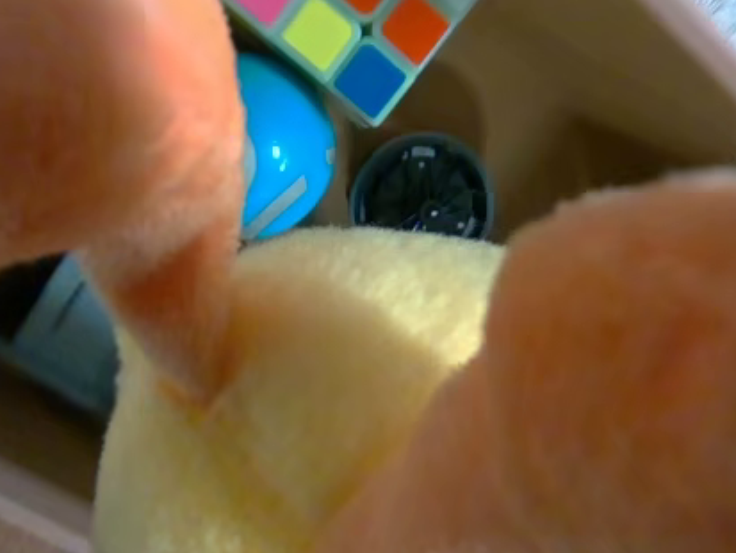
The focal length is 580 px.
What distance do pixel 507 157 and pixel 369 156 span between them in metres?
0.056

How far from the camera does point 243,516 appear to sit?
7.3 centimetres

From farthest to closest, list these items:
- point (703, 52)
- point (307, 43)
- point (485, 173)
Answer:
point (485, 173) > point (307, 43) > point (703, 52)

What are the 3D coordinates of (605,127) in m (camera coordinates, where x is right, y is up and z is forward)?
(0.093, 0.059, 0.227)

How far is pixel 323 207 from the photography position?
0.735 ft

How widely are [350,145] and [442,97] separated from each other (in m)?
0.040

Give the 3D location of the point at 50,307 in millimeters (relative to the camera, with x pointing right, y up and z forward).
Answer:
(-89, -9, 162)

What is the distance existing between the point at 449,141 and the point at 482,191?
0.022 metres

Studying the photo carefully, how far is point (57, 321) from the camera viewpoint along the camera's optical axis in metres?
0.163

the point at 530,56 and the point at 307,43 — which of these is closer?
the point at 307,43

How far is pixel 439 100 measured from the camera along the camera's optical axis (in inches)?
8.74

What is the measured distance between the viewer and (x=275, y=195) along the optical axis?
169 millimetres

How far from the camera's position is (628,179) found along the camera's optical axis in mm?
236

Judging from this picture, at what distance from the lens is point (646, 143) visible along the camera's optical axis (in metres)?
0.219

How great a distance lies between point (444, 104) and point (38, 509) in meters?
0.185

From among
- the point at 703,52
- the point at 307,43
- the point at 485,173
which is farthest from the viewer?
the point at 485,173

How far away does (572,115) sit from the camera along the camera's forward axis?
22.8 centimetres

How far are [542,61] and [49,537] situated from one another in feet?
0.726

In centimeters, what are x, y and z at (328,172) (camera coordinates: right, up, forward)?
(-1.2, 3.2, 18.1)

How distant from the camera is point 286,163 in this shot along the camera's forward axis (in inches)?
6.58

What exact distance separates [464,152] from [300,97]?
69 millimetres

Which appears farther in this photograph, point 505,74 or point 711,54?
point 505,74
